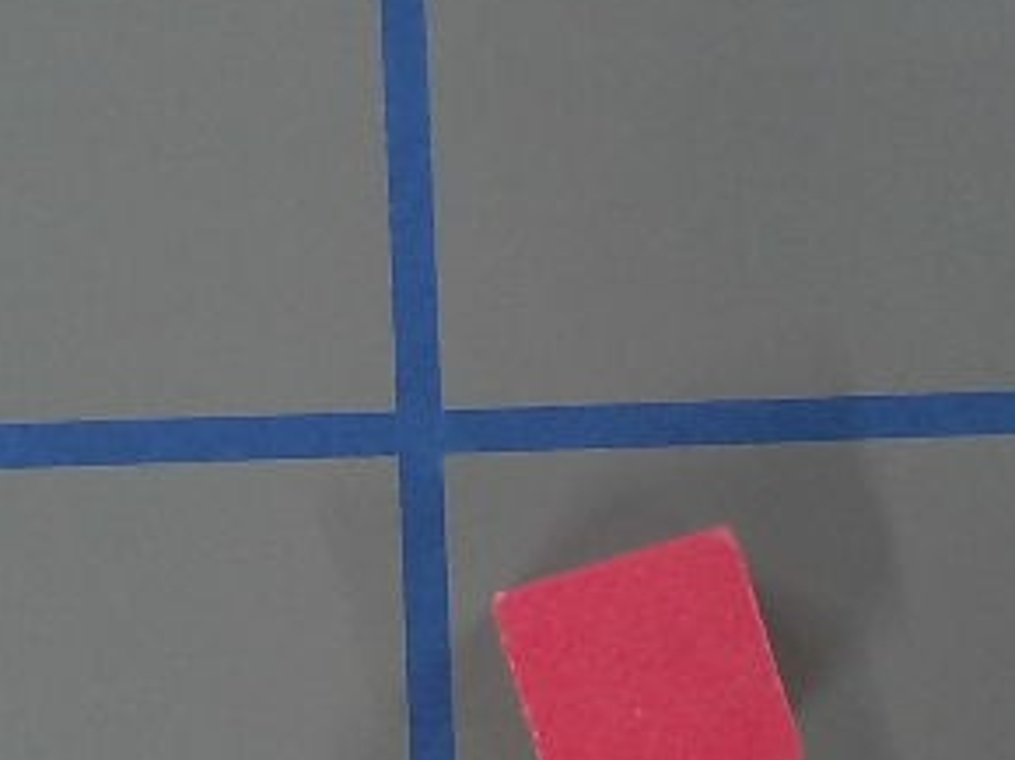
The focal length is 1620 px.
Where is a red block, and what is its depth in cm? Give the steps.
Pixel: (638, 653)
Edges: (525, 717), (769, 641)
Span in pixels = sqrt((769 - 525)^2 + (717 - 641)^2) = 256 px
Actual span ≈ 4.9 cm
Distance = focal length * actual span / span in pixels = 1620 * 4.9 / 256 = 31.0 cm
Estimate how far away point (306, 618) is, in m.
0.360
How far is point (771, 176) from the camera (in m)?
0.365
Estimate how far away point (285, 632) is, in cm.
36.0
